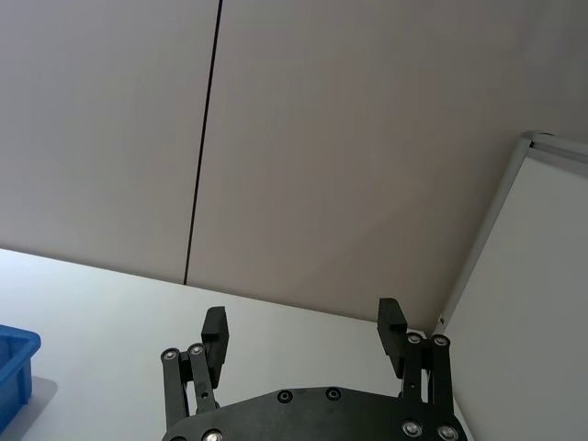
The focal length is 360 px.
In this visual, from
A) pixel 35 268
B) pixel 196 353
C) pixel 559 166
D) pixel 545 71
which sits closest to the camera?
pixel 196 353

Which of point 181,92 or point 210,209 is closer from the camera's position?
point 181,92

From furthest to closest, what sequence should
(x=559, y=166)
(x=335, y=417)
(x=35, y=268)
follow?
(x=35, y=268), (x=559, y=166), (x=335, y=417)

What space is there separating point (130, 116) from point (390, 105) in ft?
1.187

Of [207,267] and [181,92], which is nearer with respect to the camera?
[181,92]

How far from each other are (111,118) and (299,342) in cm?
42.5

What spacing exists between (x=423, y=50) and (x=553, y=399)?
0.418 m

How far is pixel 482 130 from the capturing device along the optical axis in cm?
49.2

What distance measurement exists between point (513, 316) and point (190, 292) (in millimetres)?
459

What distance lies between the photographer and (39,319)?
1.546 ft

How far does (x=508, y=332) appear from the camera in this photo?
1.416 ft

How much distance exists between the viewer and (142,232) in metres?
0.582

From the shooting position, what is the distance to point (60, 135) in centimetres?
52.5

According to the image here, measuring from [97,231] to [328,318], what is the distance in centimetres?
40.4

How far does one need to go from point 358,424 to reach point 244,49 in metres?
0.472

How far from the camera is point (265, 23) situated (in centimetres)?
45.8

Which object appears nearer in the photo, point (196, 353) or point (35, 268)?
point (196, 353)

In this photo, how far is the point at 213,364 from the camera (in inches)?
5.76

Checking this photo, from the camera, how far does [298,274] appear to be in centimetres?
60.0

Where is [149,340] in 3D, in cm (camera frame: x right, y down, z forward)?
(-19.1, 15.9, 48.1)

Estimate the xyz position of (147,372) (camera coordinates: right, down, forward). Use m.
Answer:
(-0.175, 0.183, 0.433)

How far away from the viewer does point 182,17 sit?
0.460 m

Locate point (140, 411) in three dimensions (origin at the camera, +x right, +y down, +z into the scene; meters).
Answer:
(-0.164, 0.205, 0.386)
